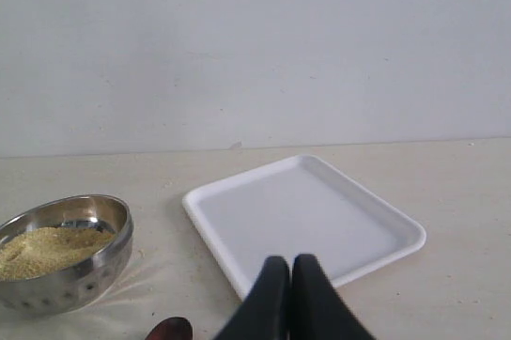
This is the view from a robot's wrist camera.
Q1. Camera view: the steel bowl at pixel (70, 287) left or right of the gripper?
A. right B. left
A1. B.

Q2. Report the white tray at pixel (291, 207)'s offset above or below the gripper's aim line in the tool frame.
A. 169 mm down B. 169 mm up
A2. A.

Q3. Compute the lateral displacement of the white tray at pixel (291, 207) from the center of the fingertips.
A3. 4 mm to the right

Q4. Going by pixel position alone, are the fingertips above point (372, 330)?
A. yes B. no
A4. A.

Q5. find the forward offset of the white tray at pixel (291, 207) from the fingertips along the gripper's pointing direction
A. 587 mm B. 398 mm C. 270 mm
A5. B.

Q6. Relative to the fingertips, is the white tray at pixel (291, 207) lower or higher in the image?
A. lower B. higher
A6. B.

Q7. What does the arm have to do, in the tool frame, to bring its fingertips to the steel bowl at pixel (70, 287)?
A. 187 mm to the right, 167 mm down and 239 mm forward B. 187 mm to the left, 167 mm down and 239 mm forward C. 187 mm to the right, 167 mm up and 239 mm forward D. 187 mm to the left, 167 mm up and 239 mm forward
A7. B.

